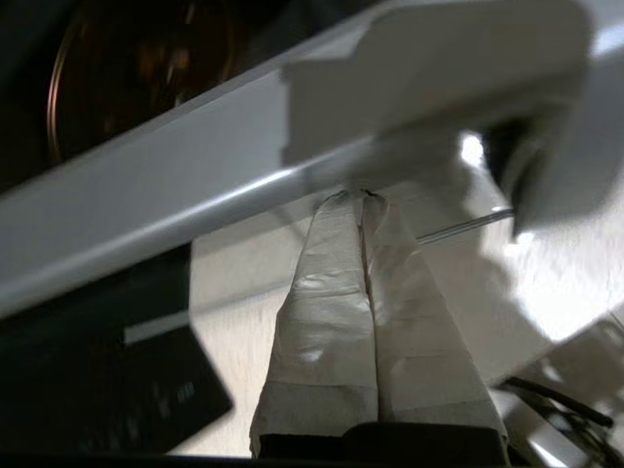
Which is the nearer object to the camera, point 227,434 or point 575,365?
point 227,434

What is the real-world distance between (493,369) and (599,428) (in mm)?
939

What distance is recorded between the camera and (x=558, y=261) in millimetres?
324

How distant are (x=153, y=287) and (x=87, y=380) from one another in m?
0.14

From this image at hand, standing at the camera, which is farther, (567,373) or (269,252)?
(567,373)

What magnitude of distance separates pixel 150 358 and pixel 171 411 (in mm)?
57

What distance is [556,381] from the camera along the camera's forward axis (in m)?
1.06

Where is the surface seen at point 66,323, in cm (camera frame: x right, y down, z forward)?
(-27.6, 10.0, 50.2)

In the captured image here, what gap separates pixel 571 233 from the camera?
321mm

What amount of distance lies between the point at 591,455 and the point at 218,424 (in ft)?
3.30

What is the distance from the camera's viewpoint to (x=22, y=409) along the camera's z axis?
52.7cm

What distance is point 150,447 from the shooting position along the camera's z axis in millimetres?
453

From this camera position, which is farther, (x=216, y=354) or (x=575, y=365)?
(x=575, y=365)

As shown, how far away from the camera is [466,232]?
0.35m

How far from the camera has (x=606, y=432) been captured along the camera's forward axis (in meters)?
1.03

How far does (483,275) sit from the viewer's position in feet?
1.12

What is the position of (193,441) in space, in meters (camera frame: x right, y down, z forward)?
(-0.116, 0.202, 0.438)

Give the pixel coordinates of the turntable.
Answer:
(144, 56)
